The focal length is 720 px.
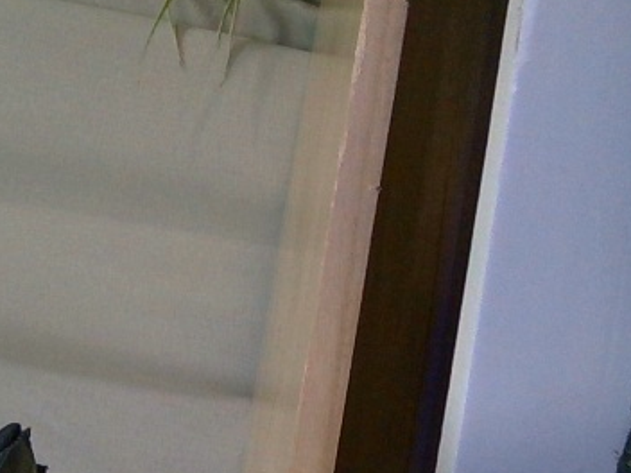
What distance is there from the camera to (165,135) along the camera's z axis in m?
0.459

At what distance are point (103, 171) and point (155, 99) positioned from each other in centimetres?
5.6

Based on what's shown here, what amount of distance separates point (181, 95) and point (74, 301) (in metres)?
0.148

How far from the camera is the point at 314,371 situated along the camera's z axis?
0.593 ft

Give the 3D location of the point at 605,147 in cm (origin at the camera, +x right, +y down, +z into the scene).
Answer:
(4.1, -1.2, 10.7)

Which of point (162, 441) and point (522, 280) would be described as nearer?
point (522, 280)

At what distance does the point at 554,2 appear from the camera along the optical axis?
0.108m

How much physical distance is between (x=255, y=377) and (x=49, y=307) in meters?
0.138

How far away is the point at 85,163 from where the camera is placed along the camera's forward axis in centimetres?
45.3

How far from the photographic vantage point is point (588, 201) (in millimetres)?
106

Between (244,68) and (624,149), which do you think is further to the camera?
(244,68)

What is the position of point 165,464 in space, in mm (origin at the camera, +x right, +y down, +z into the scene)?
(-88, 135, 408)

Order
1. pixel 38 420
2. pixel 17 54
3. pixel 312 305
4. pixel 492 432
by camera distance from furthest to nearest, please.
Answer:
pixel 17 54 > pixel 38 420 > pixel 312 305 > pixel 492 432

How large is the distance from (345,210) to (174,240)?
0.944 ft

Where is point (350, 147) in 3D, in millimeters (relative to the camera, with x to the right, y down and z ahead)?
(9, -23, 190)

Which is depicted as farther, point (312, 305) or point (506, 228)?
point (312, 305)

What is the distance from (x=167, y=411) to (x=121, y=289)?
0.278 ft

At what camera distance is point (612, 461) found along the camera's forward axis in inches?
4.06

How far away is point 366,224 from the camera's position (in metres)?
0.187

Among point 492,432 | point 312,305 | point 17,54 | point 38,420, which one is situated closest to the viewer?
point 492,432

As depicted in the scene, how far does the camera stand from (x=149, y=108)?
45.9 centimetres

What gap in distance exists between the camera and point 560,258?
0.106 metres

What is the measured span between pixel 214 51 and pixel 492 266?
39.2 cm
